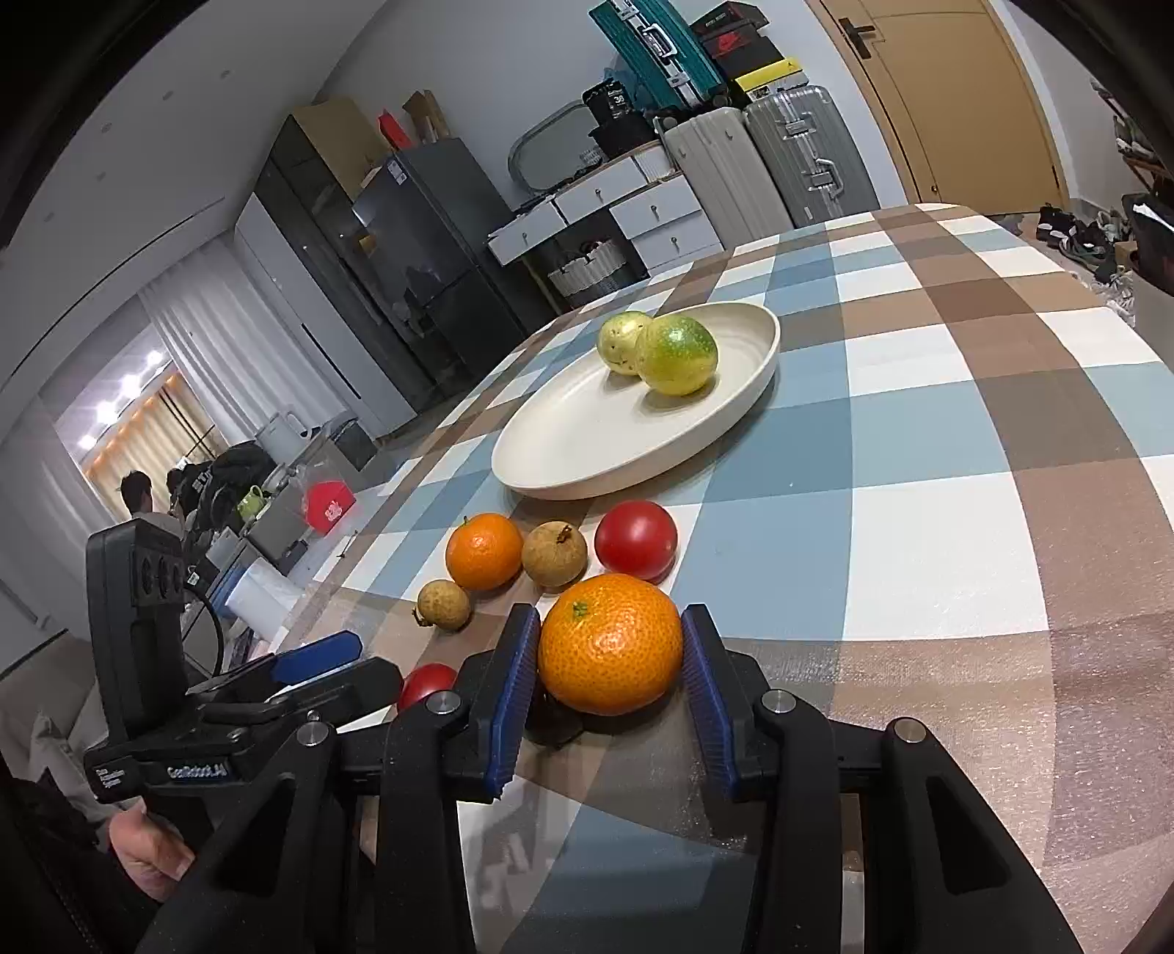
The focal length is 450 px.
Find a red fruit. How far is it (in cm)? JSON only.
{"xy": [637, 531], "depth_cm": 16.3}
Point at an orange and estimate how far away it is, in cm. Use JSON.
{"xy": [609, 650], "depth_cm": 11.0}
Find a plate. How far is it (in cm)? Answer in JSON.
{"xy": [596, 432], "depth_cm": 29.2}
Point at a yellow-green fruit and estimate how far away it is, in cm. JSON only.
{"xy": [617, 339], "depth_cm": 29.7}
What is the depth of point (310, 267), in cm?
223.4
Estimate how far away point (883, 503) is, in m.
0.141
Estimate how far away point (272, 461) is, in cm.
146.9
